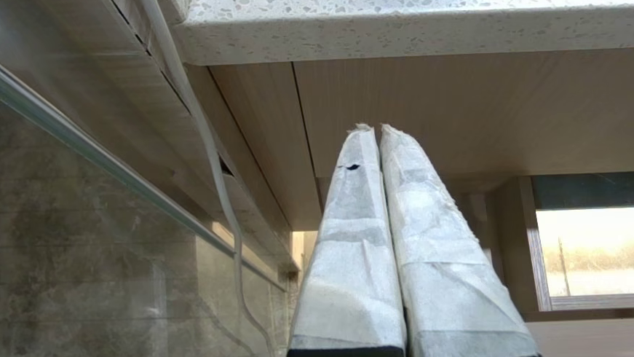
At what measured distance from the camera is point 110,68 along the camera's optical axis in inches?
9.39

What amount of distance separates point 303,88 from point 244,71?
0.159ft

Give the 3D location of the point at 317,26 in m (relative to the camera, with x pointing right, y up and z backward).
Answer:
(-0.001, 0.079, -0.247)

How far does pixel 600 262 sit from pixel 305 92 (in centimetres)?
67.1

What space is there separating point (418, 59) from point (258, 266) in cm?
43.3

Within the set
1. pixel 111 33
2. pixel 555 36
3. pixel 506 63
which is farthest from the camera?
pixel 506 63

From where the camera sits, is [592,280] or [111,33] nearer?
[111,33]

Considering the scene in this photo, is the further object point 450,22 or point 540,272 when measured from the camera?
point 540,272

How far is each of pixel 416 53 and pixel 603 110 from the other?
0.239 m

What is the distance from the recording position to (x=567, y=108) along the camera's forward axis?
40.1 centimetres

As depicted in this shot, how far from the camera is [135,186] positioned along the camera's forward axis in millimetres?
299

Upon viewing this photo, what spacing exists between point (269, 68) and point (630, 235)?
0.759 m

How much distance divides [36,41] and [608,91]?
0.389m

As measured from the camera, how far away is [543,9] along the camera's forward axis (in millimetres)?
240

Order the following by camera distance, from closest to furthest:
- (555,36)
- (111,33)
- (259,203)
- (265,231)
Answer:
(111,33) < (555,36) < (259,203) < (265,231)

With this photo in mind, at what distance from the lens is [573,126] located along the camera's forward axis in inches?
17.35

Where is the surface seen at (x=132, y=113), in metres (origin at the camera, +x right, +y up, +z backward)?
(-0.109, 0.038, -0.279)

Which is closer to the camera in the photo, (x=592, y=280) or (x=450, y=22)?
(x=450, y=22)

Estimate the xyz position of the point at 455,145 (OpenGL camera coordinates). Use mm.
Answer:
(141, 33, -481)

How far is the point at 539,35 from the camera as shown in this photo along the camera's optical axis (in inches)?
10.12

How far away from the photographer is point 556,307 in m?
0.625

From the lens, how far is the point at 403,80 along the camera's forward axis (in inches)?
13.68

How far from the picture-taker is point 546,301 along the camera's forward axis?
24.66 inches
